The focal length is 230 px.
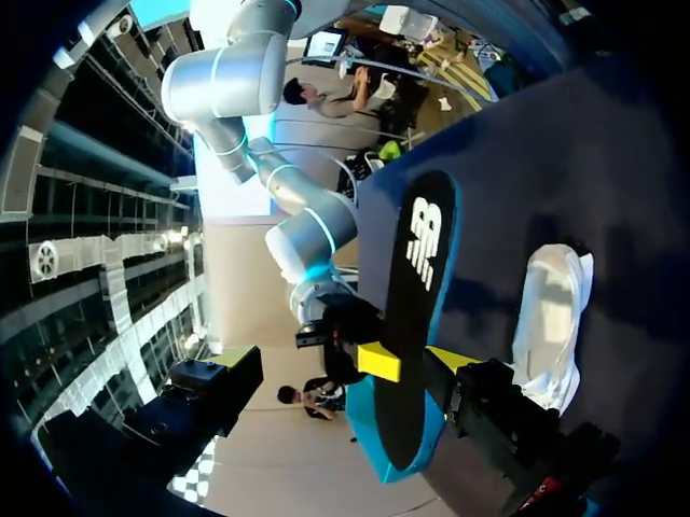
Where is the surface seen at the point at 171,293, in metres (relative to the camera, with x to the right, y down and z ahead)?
(-4.614, 0.795, 4.863)

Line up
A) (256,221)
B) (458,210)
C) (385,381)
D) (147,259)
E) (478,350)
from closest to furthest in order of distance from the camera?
1. (458,210)
2. (385,381)
3. (478,350)
4. (256,221)
5. (147,259)

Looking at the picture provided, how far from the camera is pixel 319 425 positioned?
1.930 metres

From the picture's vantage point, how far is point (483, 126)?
327 mm

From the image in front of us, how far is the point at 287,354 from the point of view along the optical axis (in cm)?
260.4

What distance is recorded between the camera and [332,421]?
198.9 centimetres

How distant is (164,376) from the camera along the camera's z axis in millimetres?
4240

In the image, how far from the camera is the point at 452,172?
1.452 feet

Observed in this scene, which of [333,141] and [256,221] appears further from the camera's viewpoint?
[256,221]

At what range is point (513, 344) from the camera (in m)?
0.203

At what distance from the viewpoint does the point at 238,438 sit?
5.259ft

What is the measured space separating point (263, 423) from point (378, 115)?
3364 millimetres

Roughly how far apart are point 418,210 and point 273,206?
78.94 inches

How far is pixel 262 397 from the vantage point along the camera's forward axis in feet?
6.931

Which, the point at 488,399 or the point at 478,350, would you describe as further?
the point at 478,350

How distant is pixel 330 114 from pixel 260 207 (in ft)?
3.271

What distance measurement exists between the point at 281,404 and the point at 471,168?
8.582 feet

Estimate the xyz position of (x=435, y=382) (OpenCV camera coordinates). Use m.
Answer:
(0.041, 0.052, 0.085)

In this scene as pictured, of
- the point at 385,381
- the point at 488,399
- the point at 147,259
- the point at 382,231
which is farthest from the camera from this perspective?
the point at 147,259

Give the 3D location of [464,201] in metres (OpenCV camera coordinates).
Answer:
(0.255, -0.131, 0.419)

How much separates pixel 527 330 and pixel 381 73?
187.2 cm

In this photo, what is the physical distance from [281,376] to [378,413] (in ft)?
8.461
